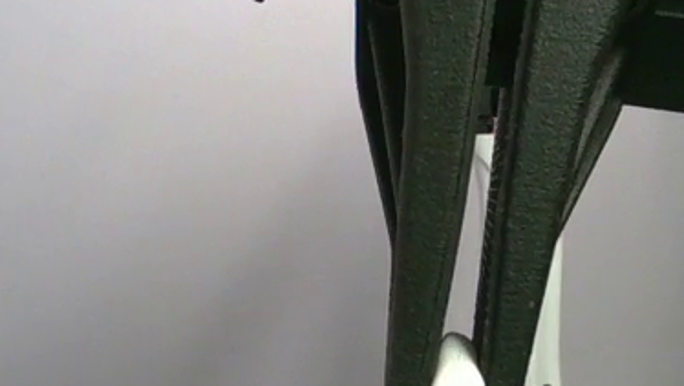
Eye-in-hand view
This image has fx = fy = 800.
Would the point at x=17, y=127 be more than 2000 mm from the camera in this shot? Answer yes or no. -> No
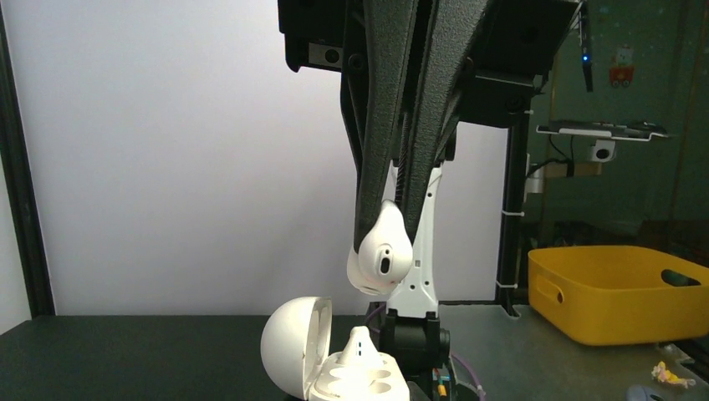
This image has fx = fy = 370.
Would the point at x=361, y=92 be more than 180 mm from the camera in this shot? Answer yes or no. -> No
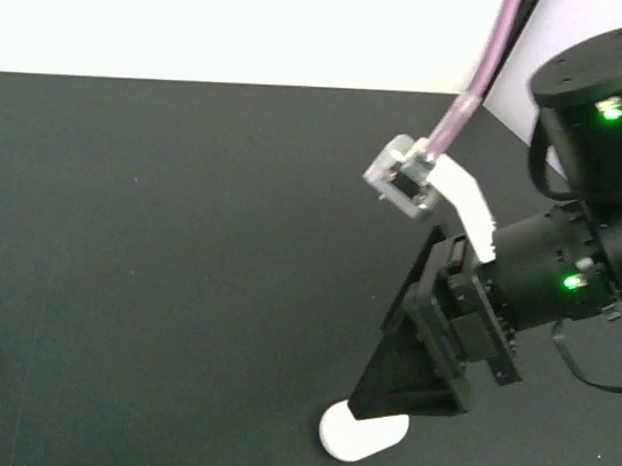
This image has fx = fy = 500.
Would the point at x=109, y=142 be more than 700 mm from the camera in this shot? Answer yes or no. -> No
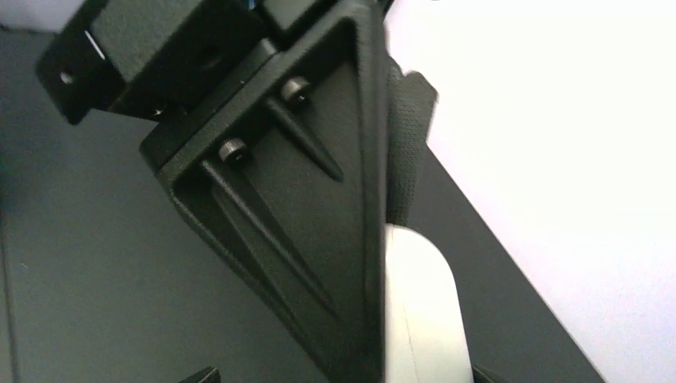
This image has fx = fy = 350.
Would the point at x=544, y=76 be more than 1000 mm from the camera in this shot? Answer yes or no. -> No
